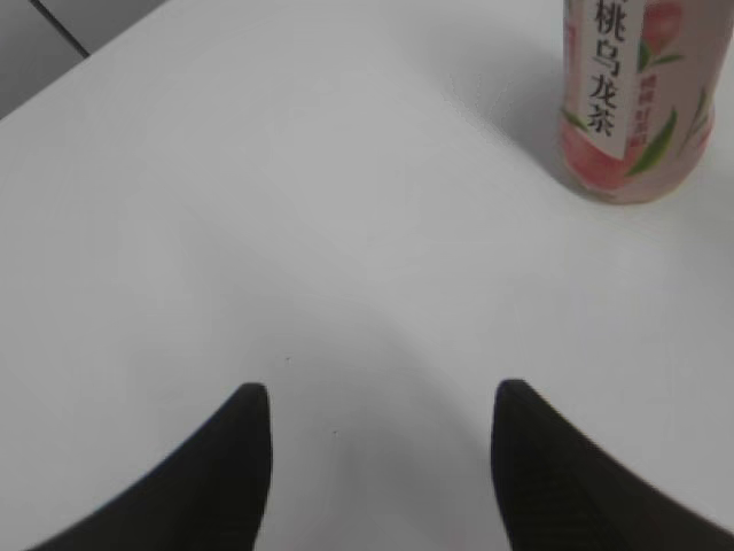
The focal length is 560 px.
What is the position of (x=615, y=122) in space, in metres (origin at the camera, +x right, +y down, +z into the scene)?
(0.096, -0.052, 0.219)

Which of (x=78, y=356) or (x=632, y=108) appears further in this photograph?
(x=78, y=356)

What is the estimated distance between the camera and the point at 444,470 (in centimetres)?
23.0

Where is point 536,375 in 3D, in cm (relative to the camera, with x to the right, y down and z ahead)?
(7.1, 5.0, 23.7)

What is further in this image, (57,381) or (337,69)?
(337,69)

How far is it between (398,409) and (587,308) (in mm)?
93

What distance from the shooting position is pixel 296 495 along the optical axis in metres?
0.242

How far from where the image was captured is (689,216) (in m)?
0.250

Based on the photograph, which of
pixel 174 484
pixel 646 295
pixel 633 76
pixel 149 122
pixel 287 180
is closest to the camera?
pixel 174 484

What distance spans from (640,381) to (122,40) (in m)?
0.433

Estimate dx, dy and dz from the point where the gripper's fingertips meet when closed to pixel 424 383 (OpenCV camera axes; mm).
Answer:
(23, 21, 129)

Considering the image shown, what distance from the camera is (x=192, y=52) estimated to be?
41.2cm

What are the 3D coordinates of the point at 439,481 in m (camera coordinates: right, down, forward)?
(0.029, 0.090, 0.228)

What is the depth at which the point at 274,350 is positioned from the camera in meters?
0.278

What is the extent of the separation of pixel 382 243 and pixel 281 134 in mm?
108

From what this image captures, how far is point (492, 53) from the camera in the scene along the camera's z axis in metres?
0.328

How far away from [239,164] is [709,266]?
25.3 centimetres

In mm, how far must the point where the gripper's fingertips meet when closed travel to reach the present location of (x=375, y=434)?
131

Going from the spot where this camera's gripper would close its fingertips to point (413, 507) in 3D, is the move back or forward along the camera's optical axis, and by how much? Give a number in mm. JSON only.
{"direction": "forward", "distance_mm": 107}

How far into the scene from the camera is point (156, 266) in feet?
1.068

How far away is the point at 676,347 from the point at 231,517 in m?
0.198

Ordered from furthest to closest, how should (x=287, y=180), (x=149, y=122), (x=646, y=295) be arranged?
(x=149, y=122) > (x=287, y=180) > (x=646, y=295)

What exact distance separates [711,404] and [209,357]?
0.222 m

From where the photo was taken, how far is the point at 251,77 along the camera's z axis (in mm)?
380

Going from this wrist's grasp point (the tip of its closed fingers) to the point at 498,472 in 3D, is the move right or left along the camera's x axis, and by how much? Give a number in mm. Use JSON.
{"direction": "right", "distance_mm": 24}

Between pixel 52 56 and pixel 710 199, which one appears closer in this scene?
pixel 710 199

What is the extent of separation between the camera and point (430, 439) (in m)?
0.237
